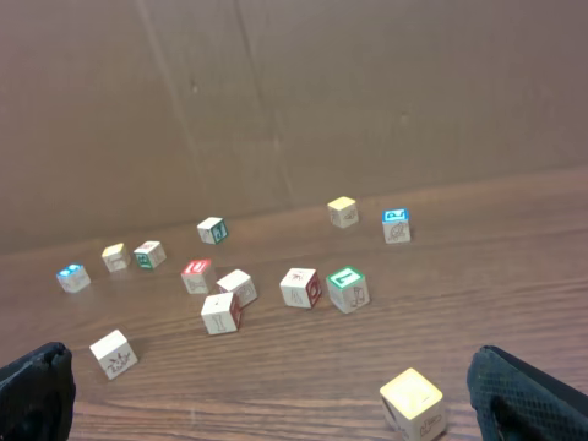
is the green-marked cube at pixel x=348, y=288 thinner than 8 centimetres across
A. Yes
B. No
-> A.
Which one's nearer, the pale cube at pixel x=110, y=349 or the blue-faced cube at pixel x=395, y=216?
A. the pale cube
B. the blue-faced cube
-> A.
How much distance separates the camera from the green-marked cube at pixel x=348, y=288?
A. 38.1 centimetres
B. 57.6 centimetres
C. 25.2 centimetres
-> A.
